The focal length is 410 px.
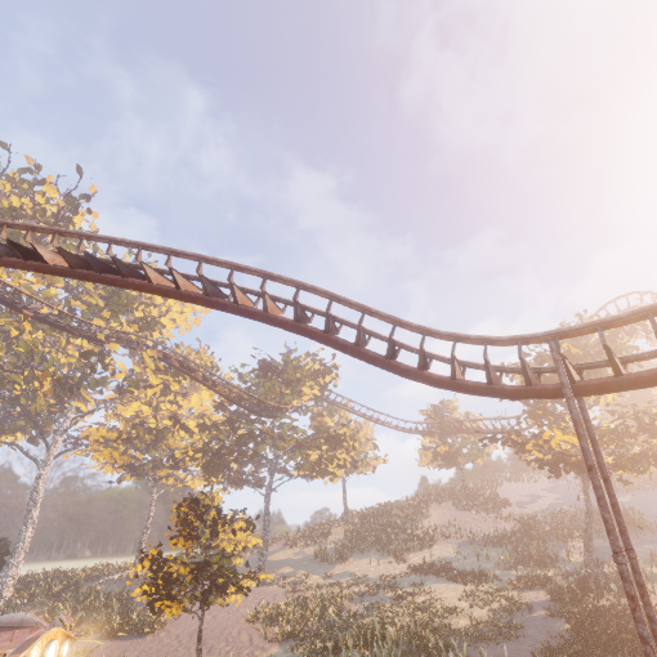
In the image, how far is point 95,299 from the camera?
131 feet

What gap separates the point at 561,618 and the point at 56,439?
1660 inches

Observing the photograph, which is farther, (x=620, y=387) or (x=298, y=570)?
(x=298, y=570)

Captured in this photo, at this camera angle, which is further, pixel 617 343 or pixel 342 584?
pixel 342 584

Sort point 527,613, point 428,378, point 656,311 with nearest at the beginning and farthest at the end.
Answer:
point 656,311
point 428,378
point 527,613

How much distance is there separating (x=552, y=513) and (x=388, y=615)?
22770 mm

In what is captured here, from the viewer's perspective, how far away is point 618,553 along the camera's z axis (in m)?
6.41

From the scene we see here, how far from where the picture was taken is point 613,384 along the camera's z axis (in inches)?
316

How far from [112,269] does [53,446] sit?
34.9 m

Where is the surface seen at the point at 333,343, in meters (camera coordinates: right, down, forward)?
(0.16, 0.41, 11.06)

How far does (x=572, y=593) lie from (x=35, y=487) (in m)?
42.1

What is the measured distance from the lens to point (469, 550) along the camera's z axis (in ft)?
111

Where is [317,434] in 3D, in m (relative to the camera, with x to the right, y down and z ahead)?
(-0.83, 9.22, 35.82)

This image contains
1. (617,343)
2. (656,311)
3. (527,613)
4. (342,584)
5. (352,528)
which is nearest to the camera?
(656,311)

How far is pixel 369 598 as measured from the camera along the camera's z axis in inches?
1063

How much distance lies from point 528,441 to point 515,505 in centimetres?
2344

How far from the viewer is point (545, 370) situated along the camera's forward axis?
10.0m

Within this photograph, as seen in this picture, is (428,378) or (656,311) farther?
(428,378)

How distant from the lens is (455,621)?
21266 mm

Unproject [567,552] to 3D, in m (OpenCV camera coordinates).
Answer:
(16.79, 15.68, 28.03)

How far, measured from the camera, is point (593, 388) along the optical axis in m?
8.26

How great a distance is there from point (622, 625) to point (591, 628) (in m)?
1.29

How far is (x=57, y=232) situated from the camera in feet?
39.8
